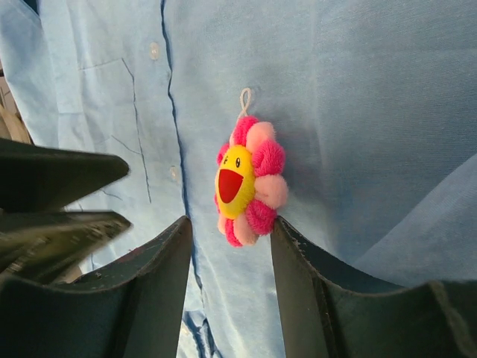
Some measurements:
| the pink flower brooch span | 6.7 cm |
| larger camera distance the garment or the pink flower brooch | The pink flower brooch |
